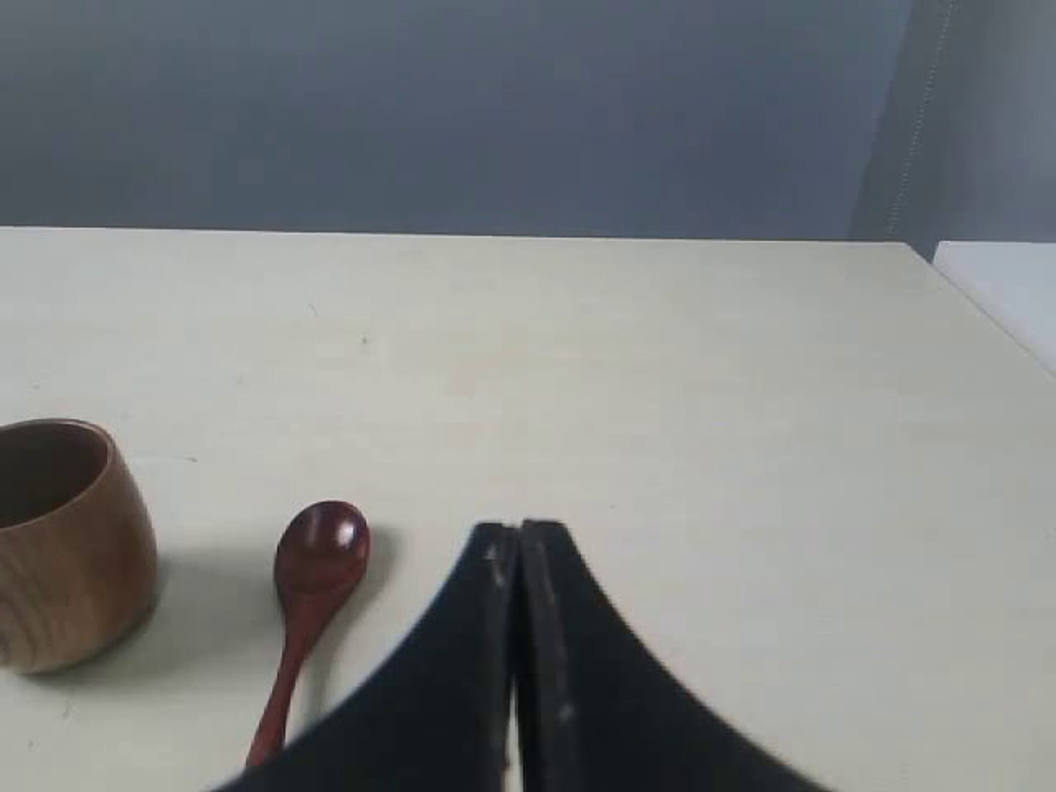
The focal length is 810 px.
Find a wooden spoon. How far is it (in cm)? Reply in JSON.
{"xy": [311, 591], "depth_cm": 34.1}
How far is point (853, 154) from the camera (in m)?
0.94
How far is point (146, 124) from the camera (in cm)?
85.3
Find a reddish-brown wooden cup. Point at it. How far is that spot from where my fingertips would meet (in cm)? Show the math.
Where the fingertips would meet: at (522, 578), depth: about 12.0 cm
Reddish-brown wooden cup: at (65, 546), depth: about 28.3 cm
Forward = object depth - fingertip depth = 28.3 - 12.0 = 16.3 cm
Right of the fingertips: about -15.8 cm
Down from the fingertips: about 3.2 cm
Total distance = sqrt(forward^2 + right^2 + down^2) = sqrt(16.3^2 + (-15.8)^2 + 3.2^2) = 22.9 cm
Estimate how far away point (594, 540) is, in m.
0.38
